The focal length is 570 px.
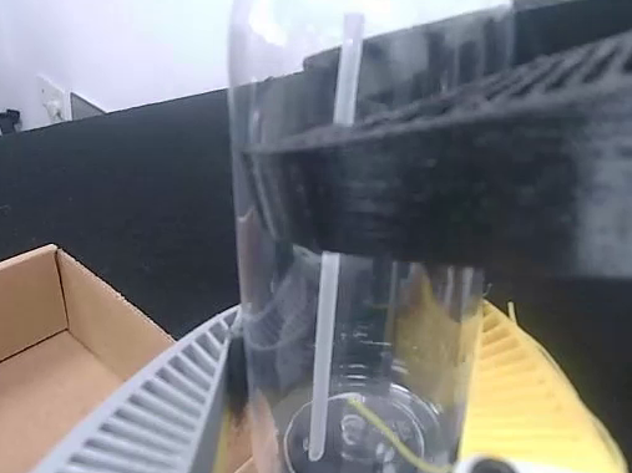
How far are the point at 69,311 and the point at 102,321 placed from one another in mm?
33

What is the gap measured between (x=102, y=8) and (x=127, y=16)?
0.285 feet

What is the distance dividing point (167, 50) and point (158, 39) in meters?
0.028

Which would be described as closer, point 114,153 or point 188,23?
point 114,153

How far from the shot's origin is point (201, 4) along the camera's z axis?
2.999 feet

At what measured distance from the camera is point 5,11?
1420mm

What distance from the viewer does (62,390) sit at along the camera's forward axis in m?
0.270

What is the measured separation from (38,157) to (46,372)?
232 millimetres

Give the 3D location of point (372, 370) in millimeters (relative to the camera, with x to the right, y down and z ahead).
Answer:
(10, 25, 107)

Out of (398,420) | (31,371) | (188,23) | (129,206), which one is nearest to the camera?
(398,420)

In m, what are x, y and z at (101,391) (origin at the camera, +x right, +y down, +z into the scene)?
(-0.101, 0.073, 0.271)

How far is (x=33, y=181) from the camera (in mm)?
419

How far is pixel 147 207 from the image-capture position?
410mm

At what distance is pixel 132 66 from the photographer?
1.122 metres

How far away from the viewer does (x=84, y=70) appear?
125.9cm

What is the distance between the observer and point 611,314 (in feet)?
1.215

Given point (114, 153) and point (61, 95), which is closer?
point (114, 153)

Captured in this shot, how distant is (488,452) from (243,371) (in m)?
0.053

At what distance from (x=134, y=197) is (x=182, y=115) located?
15.7 centimetres

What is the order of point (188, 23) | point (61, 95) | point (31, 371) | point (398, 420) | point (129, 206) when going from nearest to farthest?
point (398, 420)
point (31, 371)
point (129, 206)
point (188, 23)
point (61, 95)

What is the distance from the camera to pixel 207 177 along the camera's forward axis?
1.491 ft

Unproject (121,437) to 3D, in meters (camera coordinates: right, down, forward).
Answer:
(-0.030, 0.031, 0.090)

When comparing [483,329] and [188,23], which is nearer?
[483,329]
